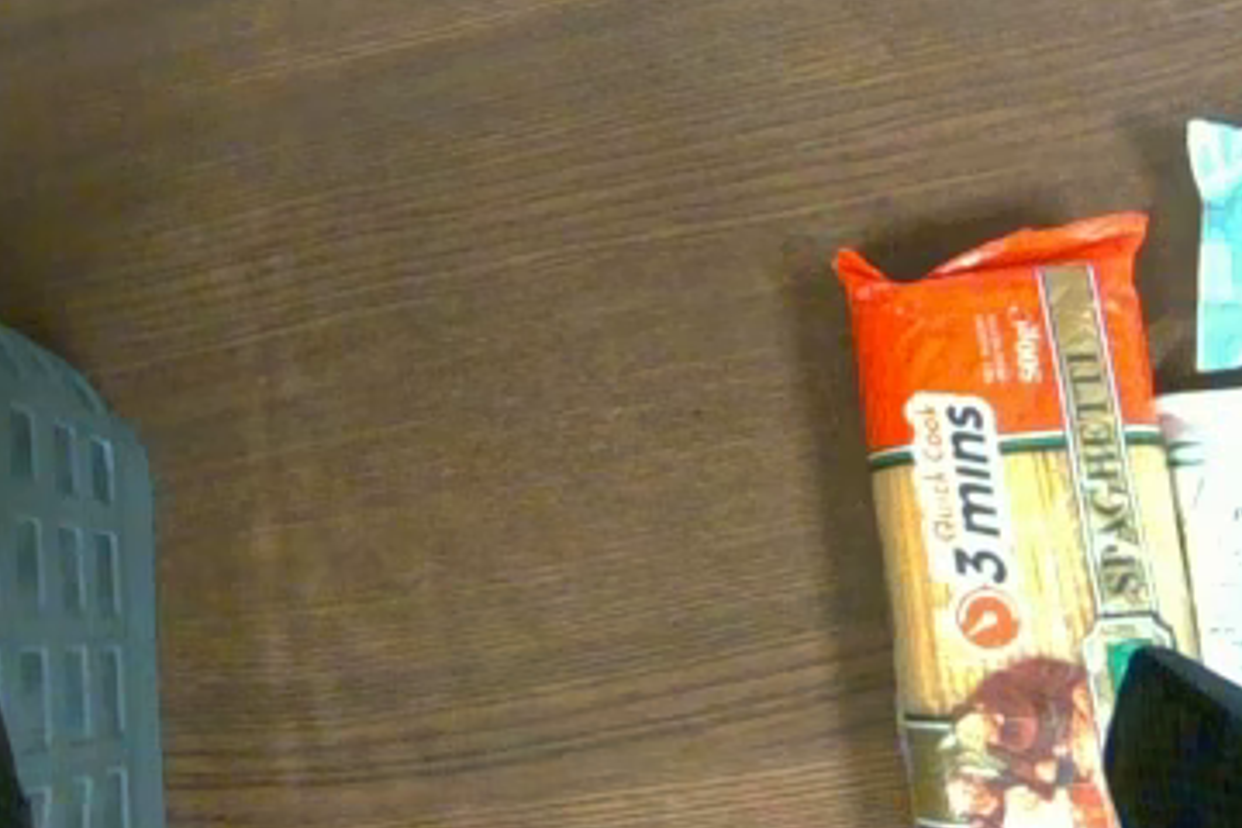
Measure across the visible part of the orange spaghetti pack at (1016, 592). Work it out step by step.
True size ≈ 8.1 cm
Opposite edges: (895, 610), (1185, 569)
Apparent size = √((1185 − 895)² + (610 − 569)²) = 293 px
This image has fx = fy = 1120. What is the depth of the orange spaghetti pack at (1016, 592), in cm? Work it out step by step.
Depth = focal length × true size / apparent size = 1120 × 8.1 / 293 = 31.0 cm
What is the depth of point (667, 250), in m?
0.400
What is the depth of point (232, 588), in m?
0.400
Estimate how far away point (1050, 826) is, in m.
0.298
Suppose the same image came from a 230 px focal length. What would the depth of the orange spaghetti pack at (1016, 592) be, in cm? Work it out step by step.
Depth = focal length × true size / apparent size = 230 × 8.1 / 293 = 6.4 cm
